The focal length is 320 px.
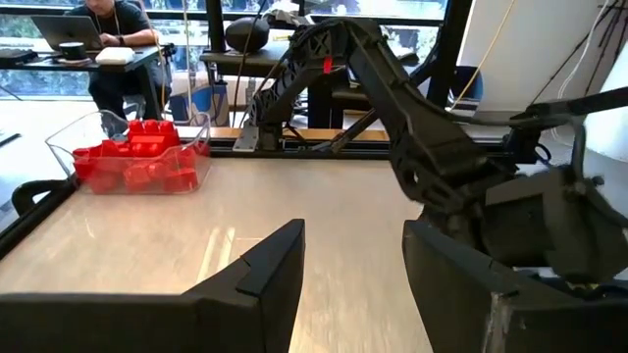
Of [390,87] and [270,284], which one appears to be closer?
[270,284]

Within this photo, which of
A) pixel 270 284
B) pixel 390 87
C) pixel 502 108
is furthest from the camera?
pixel 502 108

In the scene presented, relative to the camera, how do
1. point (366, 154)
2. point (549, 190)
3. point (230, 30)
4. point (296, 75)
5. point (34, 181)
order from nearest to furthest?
point (549, 190) < point (296, 75) < point (34, 181) < point (366, 154) < point (230, 30)

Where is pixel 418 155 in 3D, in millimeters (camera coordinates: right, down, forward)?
(92, -22, 287)

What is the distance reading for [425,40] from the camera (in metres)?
3.36

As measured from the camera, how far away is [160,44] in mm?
2201

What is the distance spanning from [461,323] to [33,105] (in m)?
4.27

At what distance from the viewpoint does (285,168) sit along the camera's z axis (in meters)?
0.70

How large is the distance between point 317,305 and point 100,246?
13.62 inches

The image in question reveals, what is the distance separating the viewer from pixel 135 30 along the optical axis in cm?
222.0

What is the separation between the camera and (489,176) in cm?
28.5

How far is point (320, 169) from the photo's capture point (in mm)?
706

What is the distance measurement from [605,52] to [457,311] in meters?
4.19

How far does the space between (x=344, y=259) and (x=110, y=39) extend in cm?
234.5

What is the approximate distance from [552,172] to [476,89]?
3.46m

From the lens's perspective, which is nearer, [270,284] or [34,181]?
[270,284]

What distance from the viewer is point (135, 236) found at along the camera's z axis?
1.658ft

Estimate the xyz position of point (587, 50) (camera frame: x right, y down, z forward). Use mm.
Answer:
(2608, -1247, 3034)

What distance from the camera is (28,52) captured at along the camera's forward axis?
1.74 metres

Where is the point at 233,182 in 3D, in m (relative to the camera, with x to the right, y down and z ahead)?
(-0.171, 0.007, 0.647)

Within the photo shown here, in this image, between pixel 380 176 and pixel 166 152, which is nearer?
pixel 166 152

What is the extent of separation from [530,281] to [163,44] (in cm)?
261.3

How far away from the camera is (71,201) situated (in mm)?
573
